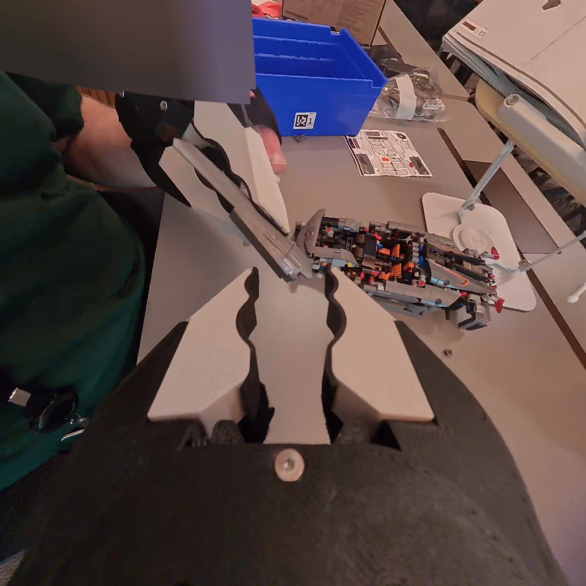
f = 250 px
(1) Report the depth value at the point at [480, 220]. Measure in centimetres. Tell me briefly.
Solution: About 46.1 cm.
(2) Report the depth value at the point at [52, 223]. Measure in centimetres. Tell me briefly.
Solution: About 20.1 cm.
(3) Report the depth value at the point at [77, 251]. Measure in centimetres. Tell me briefly.
Solution: About 21.9 cm.
(4) Report the depth value at the point at [500, 276]. Measure in centimetres. Tell me briefly.
Solution: About 40.4 cm.
